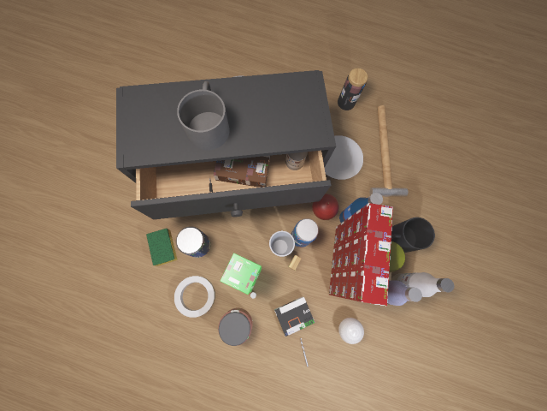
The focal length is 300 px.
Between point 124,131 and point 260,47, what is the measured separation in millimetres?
650

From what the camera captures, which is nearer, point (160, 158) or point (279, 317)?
point (160, 158)

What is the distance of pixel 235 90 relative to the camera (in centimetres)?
66.5

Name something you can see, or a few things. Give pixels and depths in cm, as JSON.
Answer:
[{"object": "sponge", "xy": [161, 247], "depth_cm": 85.6}, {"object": "mug", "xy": [413, 234], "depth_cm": 92.2}, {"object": "jar", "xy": [235, 326], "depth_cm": 75.5}, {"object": "box", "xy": [241, 274], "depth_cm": 66.5}]

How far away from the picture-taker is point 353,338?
78.9cm

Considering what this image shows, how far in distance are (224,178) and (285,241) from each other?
0.906 feet

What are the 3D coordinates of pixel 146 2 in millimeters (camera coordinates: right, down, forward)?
(-460, -733, 1097)

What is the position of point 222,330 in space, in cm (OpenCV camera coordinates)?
(-12.6, 30.9, 75.2)

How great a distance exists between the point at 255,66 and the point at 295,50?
0.509 feet

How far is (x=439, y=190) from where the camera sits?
0.964m

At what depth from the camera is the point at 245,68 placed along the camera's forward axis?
1.046m

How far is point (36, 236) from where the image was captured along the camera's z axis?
0.884m

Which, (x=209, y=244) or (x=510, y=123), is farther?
(x=510, y=123)

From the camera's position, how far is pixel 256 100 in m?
0.661

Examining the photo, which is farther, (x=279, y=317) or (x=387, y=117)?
(x=387, y=117)

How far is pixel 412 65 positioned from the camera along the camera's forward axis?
1.074 meters

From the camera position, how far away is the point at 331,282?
869 mm

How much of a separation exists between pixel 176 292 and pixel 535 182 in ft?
3.840
